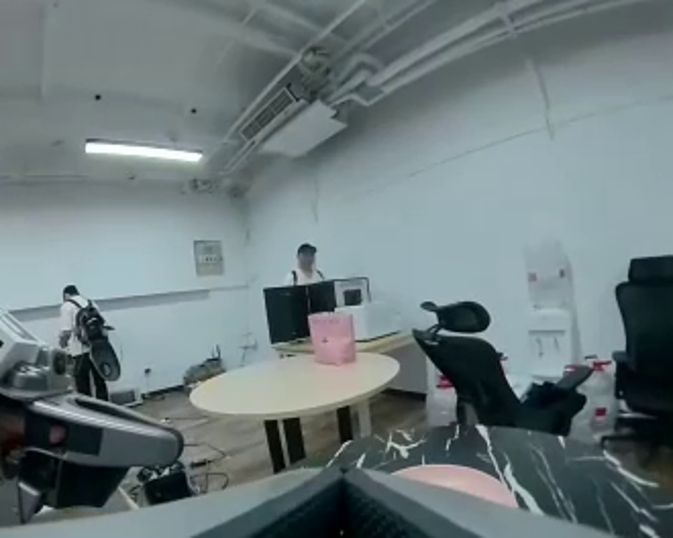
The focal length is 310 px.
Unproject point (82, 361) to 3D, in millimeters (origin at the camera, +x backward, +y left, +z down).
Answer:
(-2990, 3077, 1000)

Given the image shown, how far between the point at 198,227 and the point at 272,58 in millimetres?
2830

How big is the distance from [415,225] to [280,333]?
151.3 centimetres

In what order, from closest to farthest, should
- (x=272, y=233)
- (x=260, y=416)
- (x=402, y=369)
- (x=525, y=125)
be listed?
(x=260, y=416), (x=525, y=125), (x=402, y=369), (x=272, y=233)

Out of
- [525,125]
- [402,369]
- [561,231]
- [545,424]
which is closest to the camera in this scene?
[545,424]

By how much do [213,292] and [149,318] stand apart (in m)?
1.06

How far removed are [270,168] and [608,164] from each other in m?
4.10

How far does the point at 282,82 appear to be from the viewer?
2.94m

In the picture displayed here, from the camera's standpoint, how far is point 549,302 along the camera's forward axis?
1.78m

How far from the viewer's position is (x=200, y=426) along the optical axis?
2631 millimetres

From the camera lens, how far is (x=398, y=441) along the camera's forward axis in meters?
0.68

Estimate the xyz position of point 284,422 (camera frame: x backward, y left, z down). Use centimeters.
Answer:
(-114.7, 21.7, 62.4)

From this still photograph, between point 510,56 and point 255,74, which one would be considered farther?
point 255,74

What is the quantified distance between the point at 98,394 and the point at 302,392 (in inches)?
139.54

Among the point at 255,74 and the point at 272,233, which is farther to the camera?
the point at 272,233

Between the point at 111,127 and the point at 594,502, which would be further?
the point at 111,127

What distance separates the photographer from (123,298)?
3864mm

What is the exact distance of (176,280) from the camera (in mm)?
4371

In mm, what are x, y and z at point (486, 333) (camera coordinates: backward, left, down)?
(-2190, -1154, 467)

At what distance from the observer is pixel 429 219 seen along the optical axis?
2.64m

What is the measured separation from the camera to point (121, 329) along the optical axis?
3773 mm

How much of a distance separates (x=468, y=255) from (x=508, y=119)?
110.3 cm

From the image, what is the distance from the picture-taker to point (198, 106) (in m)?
3.24
